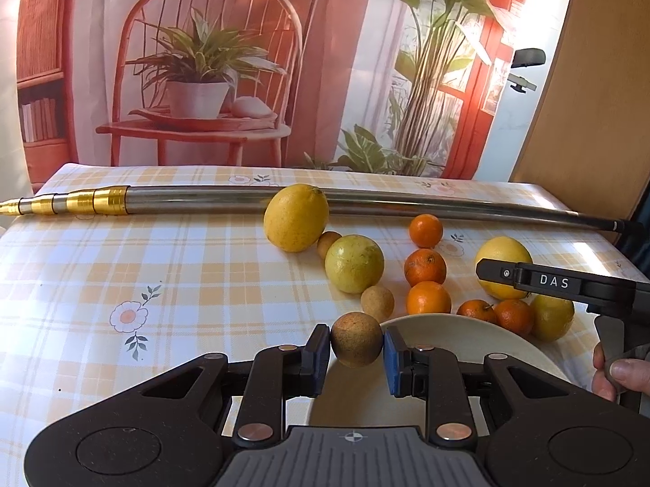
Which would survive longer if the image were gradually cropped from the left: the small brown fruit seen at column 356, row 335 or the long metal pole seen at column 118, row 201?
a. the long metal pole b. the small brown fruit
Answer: b
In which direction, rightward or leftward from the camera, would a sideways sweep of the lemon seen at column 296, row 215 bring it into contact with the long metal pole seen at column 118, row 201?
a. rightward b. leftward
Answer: b
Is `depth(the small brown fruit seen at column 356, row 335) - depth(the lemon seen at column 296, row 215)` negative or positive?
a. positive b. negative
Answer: b
